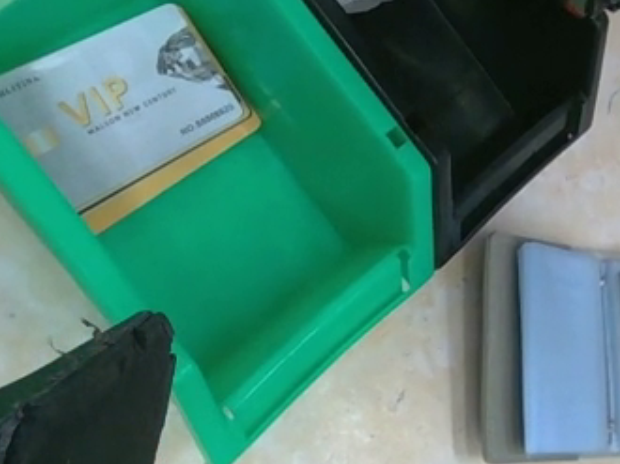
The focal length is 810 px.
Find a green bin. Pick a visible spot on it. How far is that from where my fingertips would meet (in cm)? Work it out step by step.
Where the fingertips would meet: pixel (403, 335), depth ≈ 14.9 cm
Green bin: pixel (277, 252), depth ≈ 34.4 cm
Ahead = object depth − fingertip depth = 34.4 − 14.9 = 19.5 cm
Right of the fingertips ≈ -5.4 cm
Down from the fingertips ≈ -0.9 cm
Straight-line distance = √(ahead² + right² + down²) = √(19.5² + (-5.4)² + (-0.9)²) = 20.3 cm
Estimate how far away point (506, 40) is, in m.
0.385
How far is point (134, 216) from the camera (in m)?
0.322
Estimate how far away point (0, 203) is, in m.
0.306
